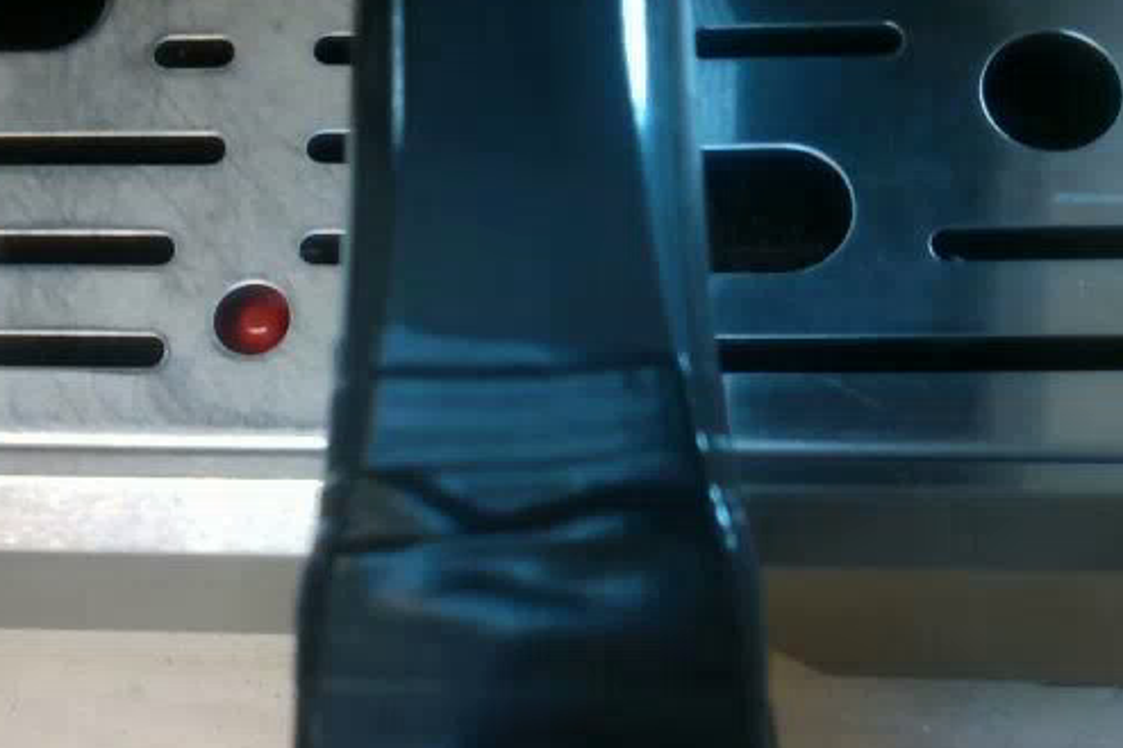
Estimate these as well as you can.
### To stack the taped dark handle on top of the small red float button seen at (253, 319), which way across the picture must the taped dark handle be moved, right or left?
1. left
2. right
1

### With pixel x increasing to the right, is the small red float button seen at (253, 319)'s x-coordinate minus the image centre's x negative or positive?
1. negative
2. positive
1

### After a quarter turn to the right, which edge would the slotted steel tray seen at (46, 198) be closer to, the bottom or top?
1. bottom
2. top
2

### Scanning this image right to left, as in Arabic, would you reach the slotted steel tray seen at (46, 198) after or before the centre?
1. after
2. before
1

